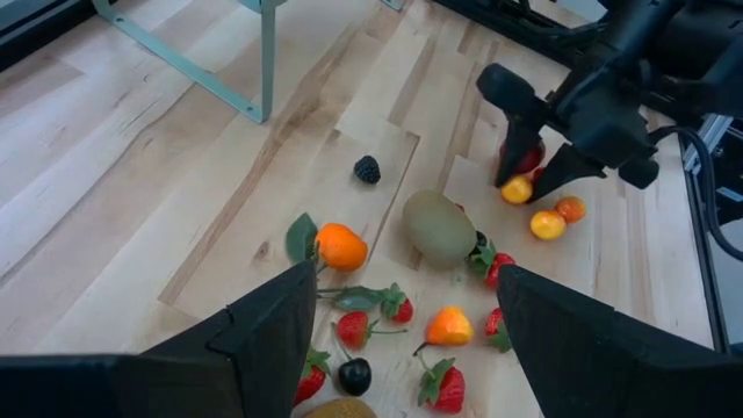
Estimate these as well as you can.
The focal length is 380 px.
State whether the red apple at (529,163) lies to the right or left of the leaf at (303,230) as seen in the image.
Right

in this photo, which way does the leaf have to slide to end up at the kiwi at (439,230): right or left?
Right

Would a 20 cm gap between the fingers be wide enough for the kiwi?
Yes

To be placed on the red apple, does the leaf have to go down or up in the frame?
Up

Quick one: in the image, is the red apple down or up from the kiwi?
Up

